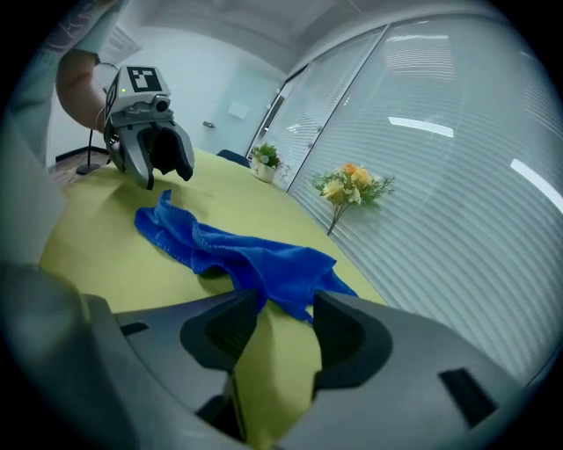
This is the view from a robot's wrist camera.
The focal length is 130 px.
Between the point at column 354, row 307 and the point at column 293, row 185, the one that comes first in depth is the point at column 354, row 307.
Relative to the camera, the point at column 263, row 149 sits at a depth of 57.6 cm.
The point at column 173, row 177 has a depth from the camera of 23.2 cm.
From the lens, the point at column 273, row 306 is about 12.6 cm away.
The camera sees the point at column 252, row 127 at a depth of 196.6 cm.
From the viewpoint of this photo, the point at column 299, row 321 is 12.3 cm away.
